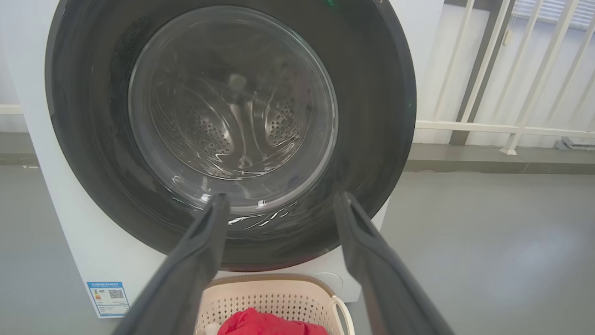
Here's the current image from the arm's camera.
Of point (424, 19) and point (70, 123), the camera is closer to point (70, 123).
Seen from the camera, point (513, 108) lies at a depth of 167.2 cm.
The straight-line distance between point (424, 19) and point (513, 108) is 170.3 cm.
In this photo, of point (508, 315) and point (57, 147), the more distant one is point (508, 315).
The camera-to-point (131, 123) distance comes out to 39.5 cm.
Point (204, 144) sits 46.2 cm from the camera.
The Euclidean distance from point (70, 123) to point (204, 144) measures 19.0 cm.
